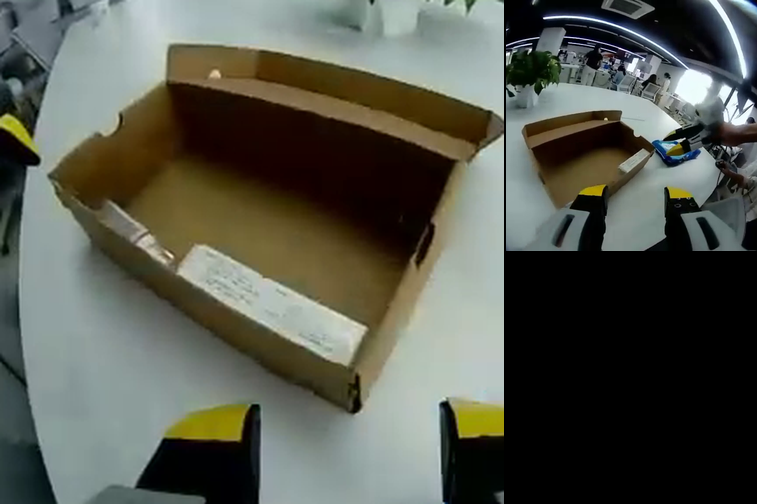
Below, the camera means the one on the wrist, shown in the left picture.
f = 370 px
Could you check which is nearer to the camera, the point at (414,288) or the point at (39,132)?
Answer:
The point at (414,288)
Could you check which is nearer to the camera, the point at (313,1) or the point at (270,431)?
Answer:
The point at (270,431)
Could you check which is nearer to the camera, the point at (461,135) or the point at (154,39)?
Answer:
The point at (461,135)
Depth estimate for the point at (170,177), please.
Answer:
375 millimetres
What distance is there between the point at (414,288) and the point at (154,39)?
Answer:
796 millimetres
